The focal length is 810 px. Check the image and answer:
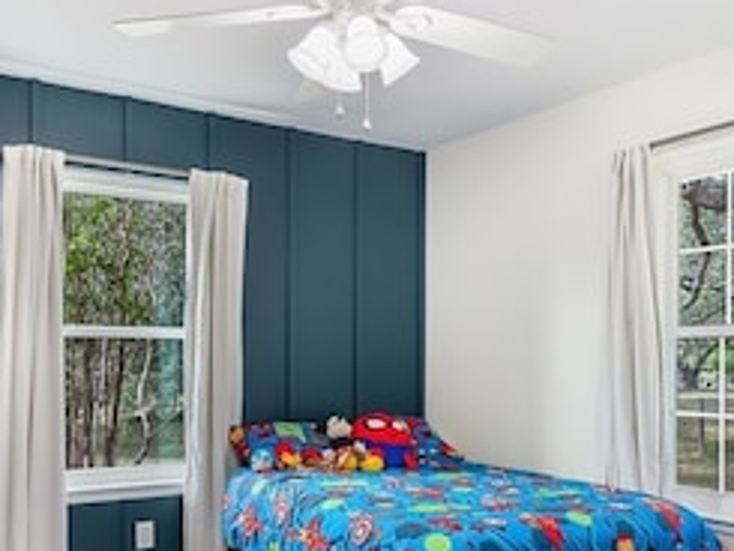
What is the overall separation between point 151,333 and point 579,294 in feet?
7.11

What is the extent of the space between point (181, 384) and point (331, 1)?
94.5 inches

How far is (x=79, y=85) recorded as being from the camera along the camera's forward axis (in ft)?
12.9

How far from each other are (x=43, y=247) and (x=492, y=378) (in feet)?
7.98

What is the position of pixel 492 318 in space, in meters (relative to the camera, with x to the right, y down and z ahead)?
(0.70, 0.26, 4.57)

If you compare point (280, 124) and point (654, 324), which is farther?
point (280, 124)

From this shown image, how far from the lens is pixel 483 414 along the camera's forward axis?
4.58 m

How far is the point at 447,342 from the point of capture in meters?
4.88

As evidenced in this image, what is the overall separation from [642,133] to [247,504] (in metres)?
2.46

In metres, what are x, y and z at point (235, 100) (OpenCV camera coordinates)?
(-0.66, -0.84, 4.17)

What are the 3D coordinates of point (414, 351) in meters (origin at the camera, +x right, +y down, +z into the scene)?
(0.29, 0.49, 5.02)

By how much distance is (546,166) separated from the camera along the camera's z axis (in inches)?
170

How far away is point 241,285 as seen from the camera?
166 inches

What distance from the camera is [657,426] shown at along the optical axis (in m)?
3.56

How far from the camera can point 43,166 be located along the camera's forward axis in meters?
3.73

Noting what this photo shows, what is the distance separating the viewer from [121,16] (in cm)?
320

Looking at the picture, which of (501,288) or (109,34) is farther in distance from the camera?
(501,288)

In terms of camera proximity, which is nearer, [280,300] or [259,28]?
[259,28]

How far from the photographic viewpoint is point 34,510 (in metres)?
3.52

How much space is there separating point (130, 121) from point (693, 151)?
2.63m

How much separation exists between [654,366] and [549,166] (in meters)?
1.24
